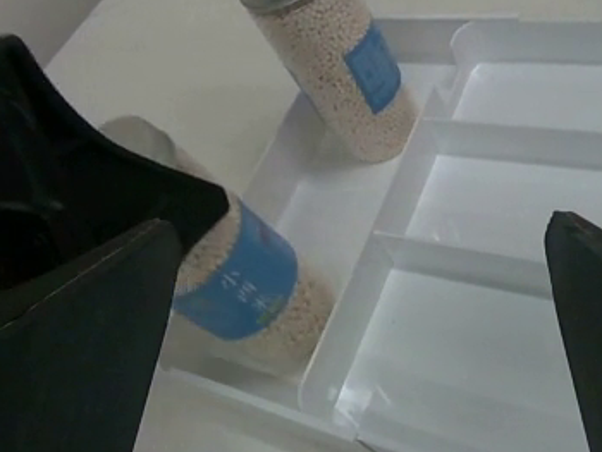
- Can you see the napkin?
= No
